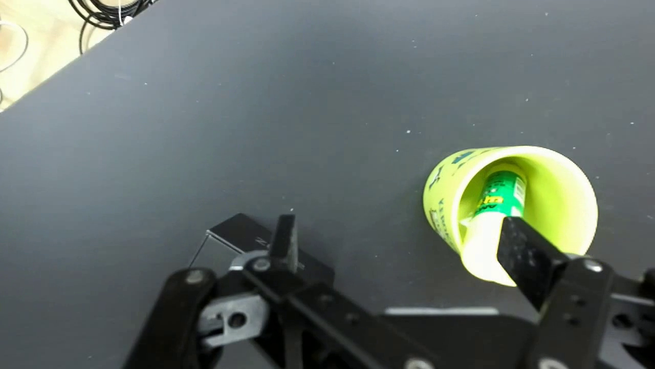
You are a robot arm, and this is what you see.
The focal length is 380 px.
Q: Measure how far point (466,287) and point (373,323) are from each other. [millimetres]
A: 279 mm
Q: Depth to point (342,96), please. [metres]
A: 0.320 m
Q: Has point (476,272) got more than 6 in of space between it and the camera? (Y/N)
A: Y
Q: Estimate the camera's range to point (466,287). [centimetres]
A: 33.2 cm
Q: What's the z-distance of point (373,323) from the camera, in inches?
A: 3.3 in
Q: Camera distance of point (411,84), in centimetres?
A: 31.7 cm
